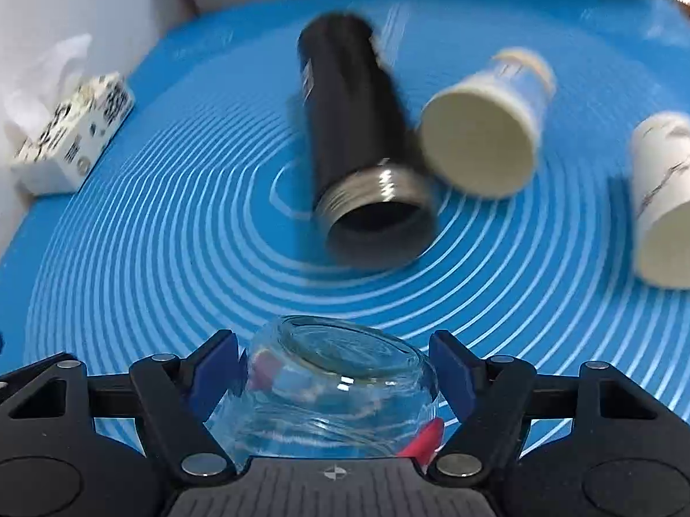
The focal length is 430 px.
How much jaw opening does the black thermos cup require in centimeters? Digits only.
5.4
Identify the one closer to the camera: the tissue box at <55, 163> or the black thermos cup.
black thermos cup
